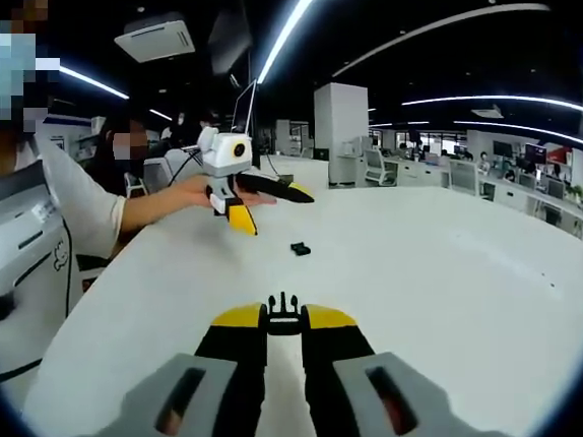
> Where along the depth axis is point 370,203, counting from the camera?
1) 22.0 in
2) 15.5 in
1) 22.0 in
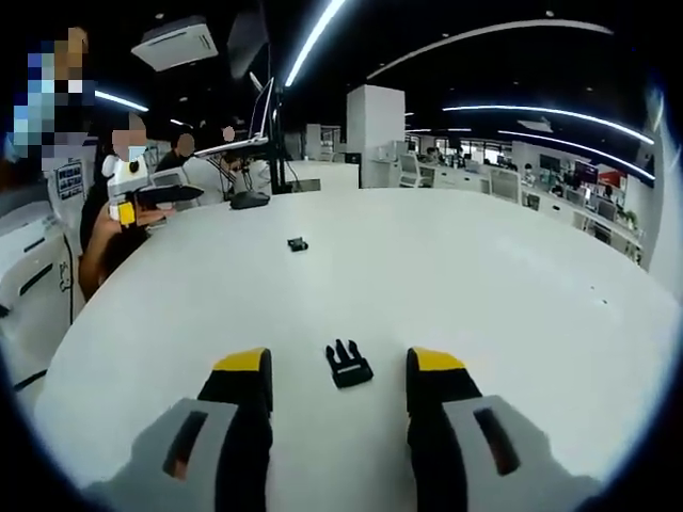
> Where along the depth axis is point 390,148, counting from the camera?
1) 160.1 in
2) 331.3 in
1) 160.1 in
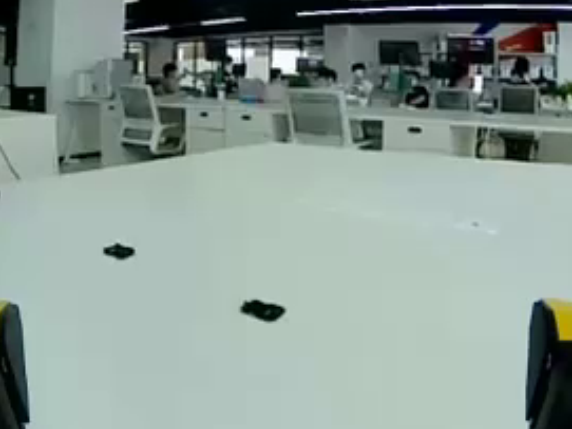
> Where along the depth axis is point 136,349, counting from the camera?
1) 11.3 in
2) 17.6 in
1) 11.3 in
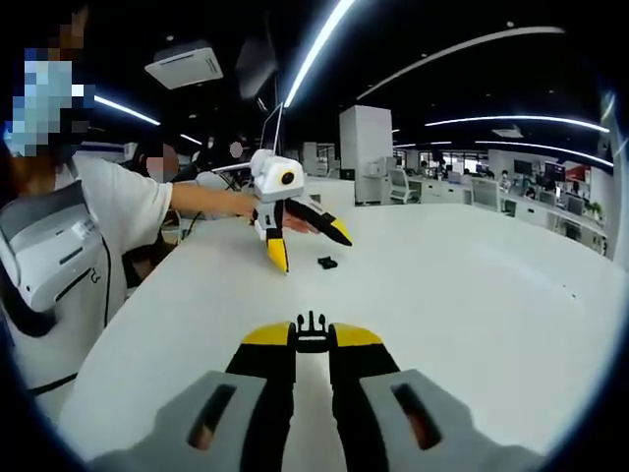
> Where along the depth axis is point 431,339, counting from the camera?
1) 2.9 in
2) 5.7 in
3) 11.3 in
2) 5.7 in
